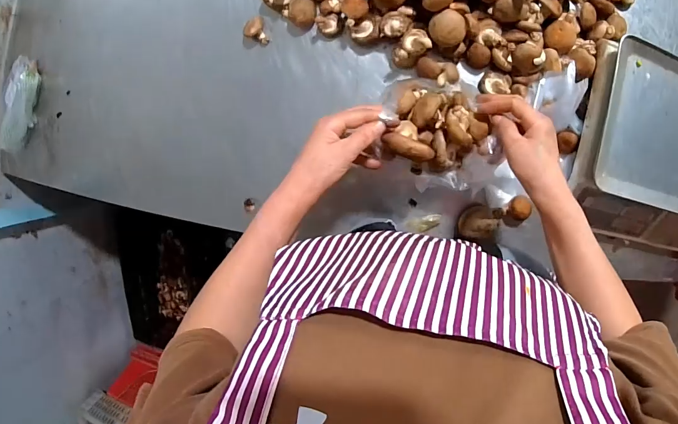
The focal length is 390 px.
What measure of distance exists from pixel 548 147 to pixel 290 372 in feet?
1.13

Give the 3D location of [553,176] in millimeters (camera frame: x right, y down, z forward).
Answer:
(231, -38, 370)

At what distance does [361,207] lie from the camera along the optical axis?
623mm

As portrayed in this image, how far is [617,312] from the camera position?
327 millimetres

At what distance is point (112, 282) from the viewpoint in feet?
4.69

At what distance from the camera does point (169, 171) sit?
710mm

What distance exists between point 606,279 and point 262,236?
0.38m

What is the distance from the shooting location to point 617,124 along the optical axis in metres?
0.42

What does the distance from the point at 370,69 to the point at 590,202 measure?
412mm

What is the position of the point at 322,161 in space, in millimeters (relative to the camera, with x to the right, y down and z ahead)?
(-19, -53, 414)

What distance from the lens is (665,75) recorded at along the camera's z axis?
38.7cm

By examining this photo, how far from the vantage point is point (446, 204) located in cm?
61.8

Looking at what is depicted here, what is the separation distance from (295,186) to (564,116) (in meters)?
0.39

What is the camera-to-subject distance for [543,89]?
483 mm

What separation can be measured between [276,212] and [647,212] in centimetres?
55.3

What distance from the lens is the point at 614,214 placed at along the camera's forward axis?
501mm

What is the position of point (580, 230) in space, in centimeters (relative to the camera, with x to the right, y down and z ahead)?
(26.2, 2.3, 36.1)
